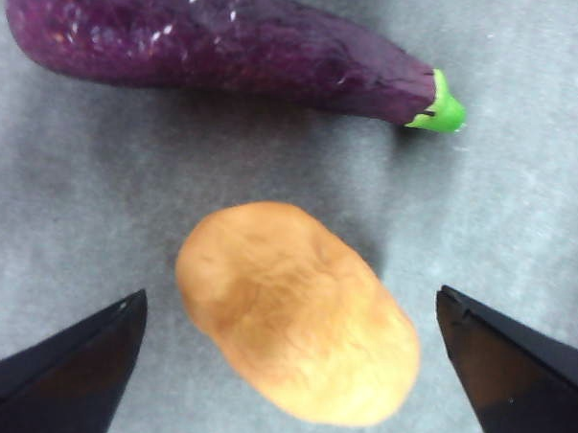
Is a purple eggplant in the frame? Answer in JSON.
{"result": true}
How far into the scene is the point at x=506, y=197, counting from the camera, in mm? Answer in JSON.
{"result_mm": 223}
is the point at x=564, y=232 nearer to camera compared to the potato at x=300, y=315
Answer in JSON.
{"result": false}
